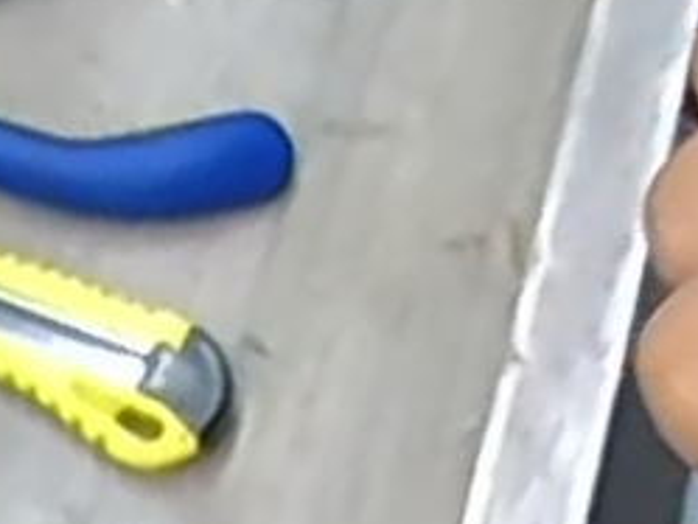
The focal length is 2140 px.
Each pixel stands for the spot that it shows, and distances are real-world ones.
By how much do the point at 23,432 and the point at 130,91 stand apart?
66mm

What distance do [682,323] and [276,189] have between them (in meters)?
0.199

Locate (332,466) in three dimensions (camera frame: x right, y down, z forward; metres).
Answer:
(-0.003, 0.034, 0.354)

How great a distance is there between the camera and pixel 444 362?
14.27 inches

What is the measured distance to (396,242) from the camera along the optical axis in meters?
0.369

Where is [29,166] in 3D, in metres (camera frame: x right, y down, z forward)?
(-0.054, -0.016, 0.363)

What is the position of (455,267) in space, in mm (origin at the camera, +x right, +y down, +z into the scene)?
(18, 1, 367)

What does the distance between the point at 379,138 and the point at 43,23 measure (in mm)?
64

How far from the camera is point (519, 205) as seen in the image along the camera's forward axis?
0.371 metres

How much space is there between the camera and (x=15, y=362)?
13.69 inches

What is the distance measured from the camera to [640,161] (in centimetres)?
37.3

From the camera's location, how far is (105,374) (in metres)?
0.346

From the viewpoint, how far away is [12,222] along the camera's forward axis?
0.365 m

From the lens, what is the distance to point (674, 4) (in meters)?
0.382

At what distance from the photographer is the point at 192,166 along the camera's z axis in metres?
0.363
